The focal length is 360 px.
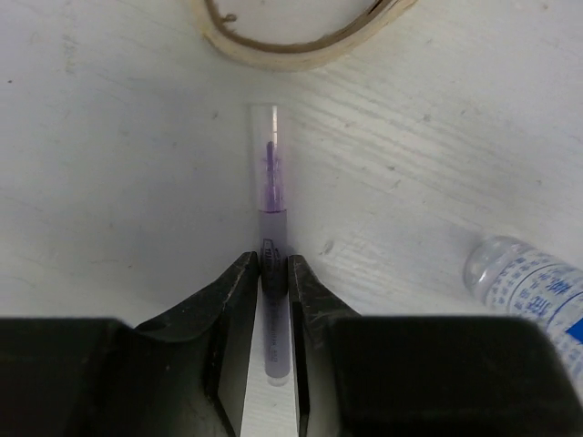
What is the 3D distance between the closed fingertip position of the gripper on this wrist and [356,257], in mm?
36

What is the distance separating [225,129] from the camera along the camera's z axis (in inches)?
5.34

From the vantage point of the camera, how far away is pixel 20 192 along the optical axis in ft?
0.453

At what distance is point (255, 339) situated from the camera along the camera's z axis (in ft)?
0.531

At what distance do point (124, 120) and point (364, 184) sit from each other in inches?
3.77

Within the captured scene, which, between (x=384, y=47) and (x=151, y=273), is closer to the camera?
(x=384, y=47)

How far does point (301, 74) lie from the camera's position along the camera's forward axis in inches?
5.18

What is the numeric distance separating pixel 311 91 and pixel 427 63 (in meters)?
0.044

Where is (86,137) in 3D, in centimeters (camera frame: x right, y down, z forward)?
(-7.4, -3.2, 13.4)

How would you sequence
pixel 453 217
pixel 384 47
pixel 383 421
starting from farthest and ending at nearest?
pixel 453 217 → pixel 384 47 → pixel 383 421

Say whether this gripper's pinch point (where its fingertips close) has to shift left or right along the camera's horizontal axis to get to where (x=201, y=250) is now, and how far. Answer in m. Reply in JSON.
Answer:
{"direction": "left", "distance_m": 0.029}

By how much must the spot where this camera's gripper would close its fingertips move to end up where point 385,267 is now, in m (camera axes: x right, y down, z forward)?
(0.049, 0.003, 0.006)

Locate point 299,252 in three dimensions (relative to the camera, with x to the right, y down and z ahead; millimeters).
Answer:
(6, 13, 151)

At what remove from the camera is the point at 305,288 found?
103 mm

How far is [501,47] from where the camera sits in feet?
0.434

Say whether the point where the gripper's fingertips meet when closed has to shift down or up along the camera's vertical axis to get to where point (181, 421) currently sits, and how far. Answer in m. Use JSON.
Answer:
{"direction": "down", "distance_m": 0.017}

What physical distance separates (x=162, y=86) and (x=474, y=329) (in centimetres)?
13.0

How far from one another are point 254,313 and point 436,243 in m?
0.084

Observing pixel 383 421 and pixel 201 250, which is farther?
pixel 201 250

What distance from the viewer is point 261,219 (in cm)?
14.5

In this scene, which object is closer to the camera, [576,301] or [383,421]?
[383,421]

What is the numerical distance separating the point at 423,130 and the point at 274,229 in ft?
0.231

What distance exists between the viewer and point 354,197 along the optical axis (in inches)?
5.73

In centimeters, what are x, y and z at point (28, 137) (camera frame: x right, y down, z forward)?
(-9.6, -3.1, 13.3)

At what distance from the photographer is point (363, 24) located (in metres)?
0.112

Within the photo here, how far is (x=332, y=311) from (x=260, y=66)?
9.2cm

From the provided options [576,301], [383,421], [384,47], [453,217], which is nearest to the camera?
[383,421]
